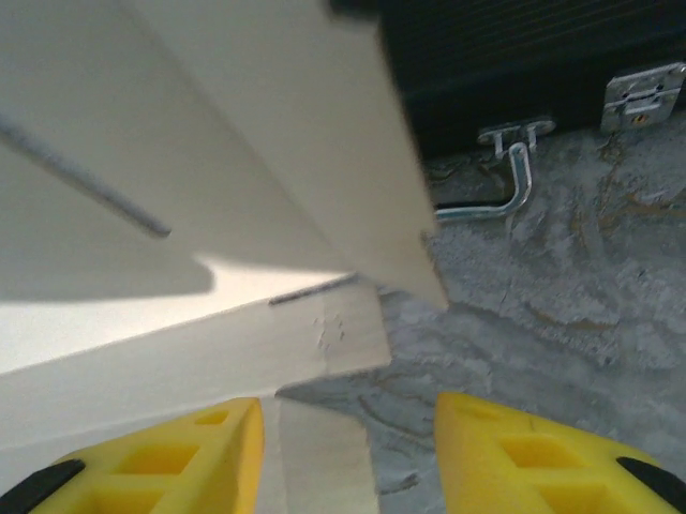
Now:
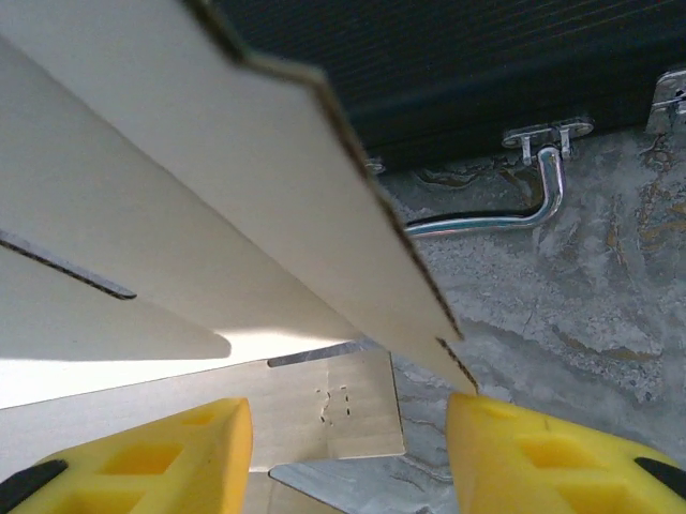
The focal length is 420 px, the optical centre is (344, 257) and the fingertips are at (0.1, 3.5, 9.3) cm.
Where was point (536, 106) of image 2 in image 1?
[507, 106]
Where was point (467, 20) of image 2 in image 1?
[447, 31]
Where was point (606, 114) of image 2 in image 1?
[566, 113]
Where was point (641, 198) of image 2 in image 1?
[599, 188]
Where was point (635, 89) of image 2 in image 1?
[589, 92]
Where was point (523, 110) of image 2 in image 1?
[496, 110]
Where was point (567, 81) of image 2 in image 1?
[532, 84]
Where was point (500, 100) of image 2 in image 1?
[475, 100]
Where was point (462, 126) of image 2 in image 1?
[442, 125]
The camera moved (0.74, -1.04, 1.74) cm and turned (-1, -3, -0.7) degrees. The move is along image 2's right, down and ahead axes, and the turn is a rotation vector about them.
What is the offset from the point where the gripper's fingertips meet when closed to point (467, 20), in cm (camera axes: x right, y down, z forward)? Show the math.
Match in image 1: (447, 31)
Lens distortion: small
With the camera's turn undone = (447, 31) rotated by (1, 3, 0.7) degrees = (475, 19)
Shift in x = 475 - 467 = 8 px, too small to triangulate
Depth: about 17.1 cm
Right of the camera: about 5.1 cm
Down from the camera: about -9.8 cm
From the fingertips = (right, down, depth) - fingertips = (5.1, -9.8, 17.1) - (0.1, 3.5, 9.3) = (5.0, -13.3, 7.8) cm
Between the fingers? no
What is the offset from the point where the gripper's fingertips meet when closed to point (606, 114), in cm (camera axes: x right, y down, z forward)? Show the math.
Match in image 1: (566, 113)
Lens distortion: small, but the point shifts too little to triangulate reliably
Depth: about 16.8 cm
Right of the camera = (x - centre x) * depth / focal length = (606 - 344) * 16.8 / 420 = 10.5 cm
Down from the camera = (y - centre y) * depth / focal length = (114 - 257) * 16.8 / 420 = -5.7 cm
From the fingertips = (right, down, depth) - fingertips = (10.5, -5.7, 16.8) - (0.1, 3.5, 9.3) = (10.4, -9.2, 7.5) cm
Between the fingers? no
